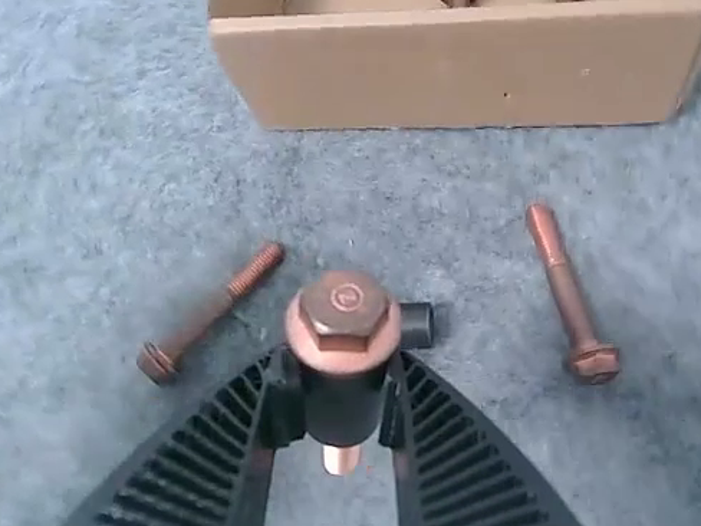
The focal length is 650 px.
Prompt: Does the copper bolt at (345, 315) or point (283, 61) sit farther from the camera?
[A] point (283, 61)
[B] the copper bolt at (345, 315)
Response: [A]

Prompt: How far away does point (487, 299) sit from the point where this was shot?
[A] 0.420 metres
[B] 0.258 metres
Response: [B]

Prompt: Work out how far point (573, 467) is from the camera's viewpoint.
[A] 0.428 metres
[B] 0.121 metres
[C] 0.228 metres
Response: [C]

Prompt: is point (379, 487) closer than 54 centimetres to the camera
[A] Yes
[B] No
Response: [A]

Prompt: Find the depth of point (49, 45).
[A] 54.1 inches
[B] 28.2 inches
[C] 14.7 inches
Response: [C]

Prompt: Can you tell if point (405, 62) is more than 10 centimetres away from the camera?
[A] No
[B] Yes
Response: [B]

